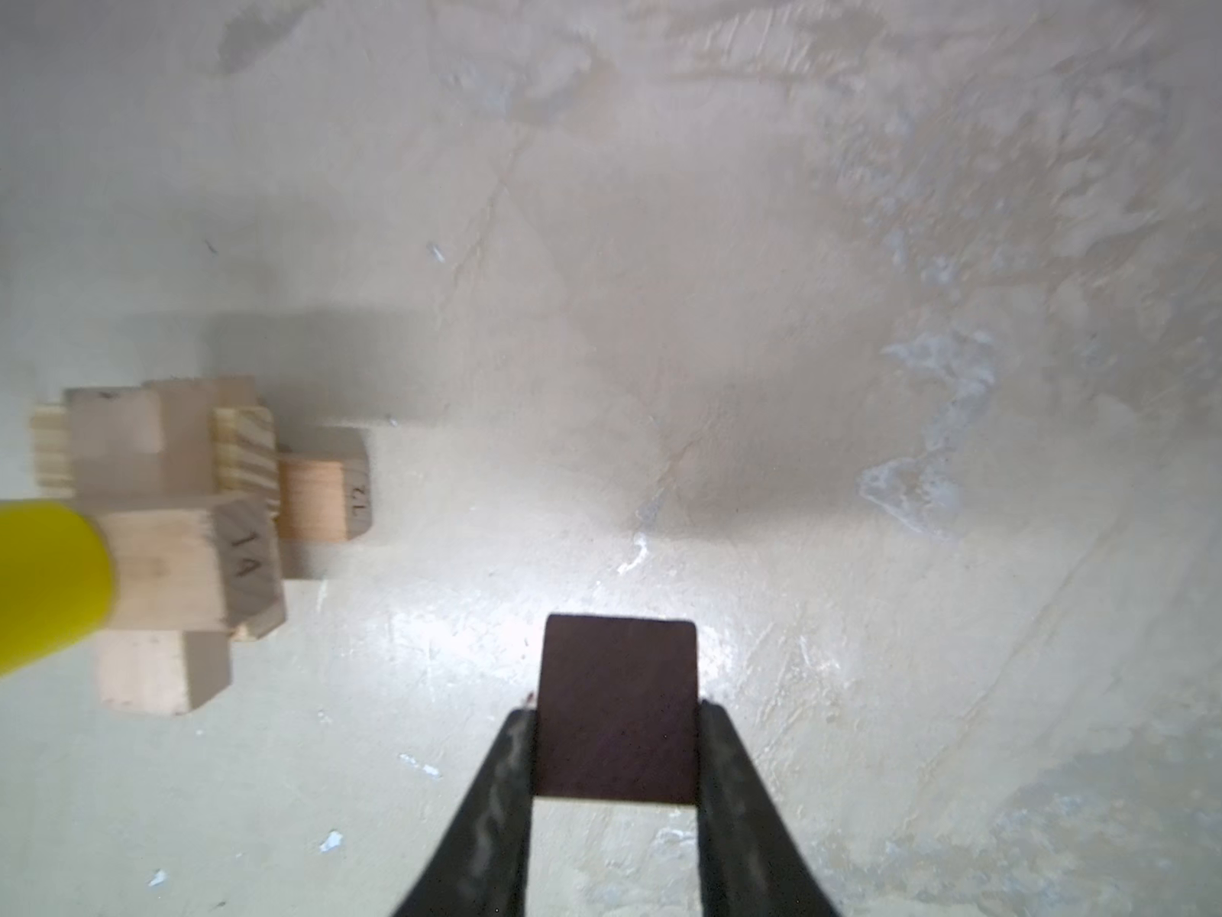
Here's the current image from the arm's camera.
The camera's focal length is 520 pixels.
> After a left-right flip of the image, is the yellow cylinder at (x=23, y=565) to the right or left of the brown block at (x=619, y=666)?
right
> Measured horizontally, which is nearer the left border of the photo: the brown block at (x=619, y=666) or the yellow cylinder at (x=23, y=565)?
the yellow cylinder
